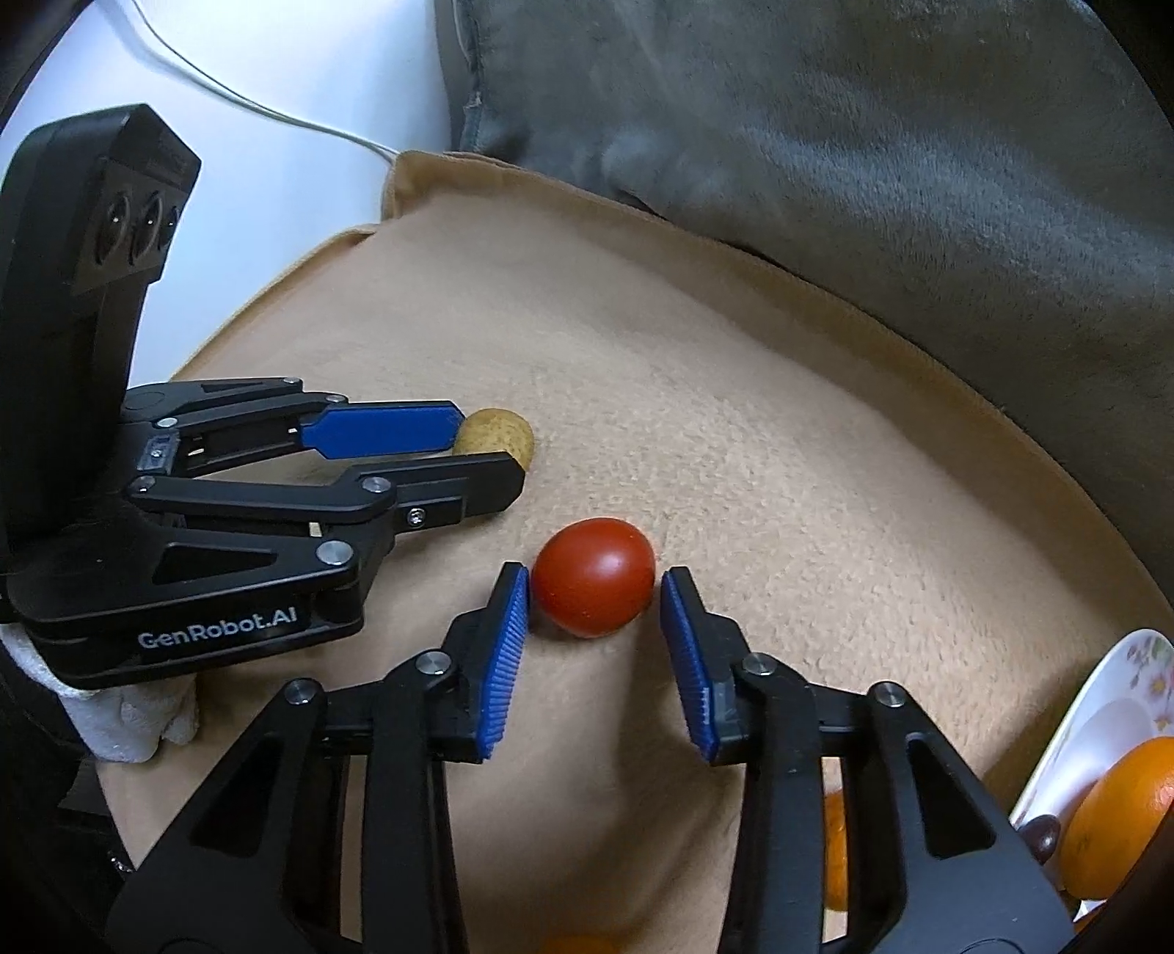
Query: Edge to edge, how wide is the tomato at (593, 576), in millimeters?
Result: 30mm
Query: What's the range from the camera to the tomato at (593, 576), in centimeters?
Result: It's 10.5cm away.
